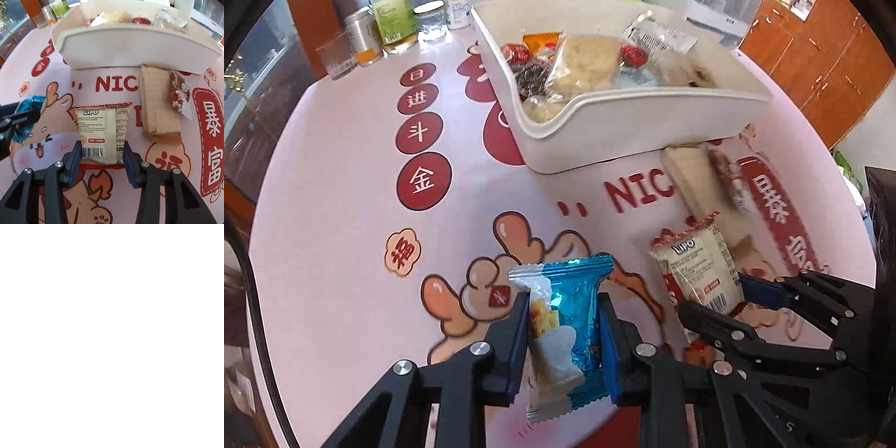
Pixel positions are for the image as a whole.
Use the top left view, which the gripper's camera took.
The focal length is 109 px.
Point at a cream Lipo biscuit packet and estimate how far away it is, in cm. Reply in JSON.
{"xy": [103, 131], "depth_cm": 10.7}
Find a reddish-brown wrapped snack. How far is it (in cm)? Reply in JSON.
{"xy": [178, 92], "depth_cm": 12.2}
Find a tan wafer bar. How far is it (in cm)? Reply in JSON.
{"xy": [156, 103], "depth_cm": 13.3}
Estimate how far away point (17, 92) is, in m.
0.20
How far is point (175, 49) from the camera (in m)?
0.11
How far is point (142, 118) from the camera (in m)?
0.14
